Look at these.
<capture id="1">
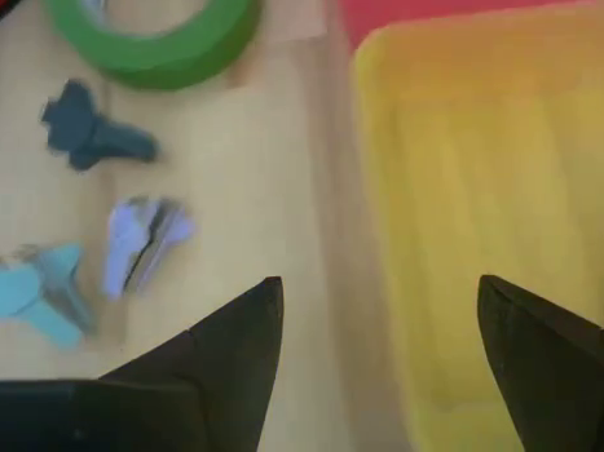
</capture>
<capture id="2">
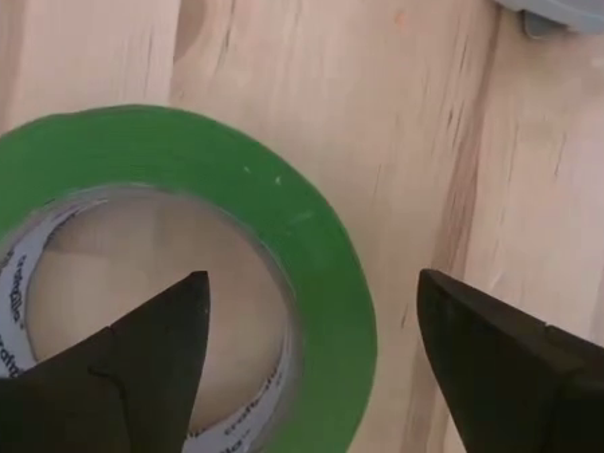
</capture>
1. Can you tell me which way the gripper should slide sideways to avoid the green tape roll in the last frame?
right
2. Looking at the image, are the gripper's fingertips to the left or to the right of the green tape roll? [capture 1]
right
